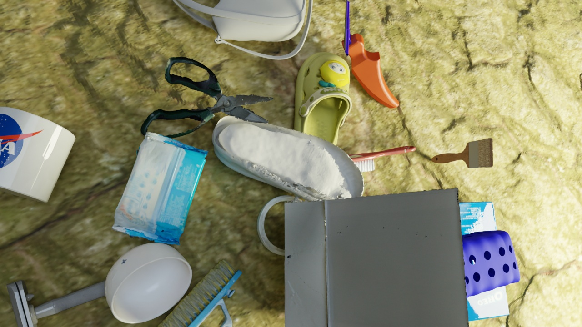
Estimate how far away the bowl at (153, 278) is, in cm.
53.5
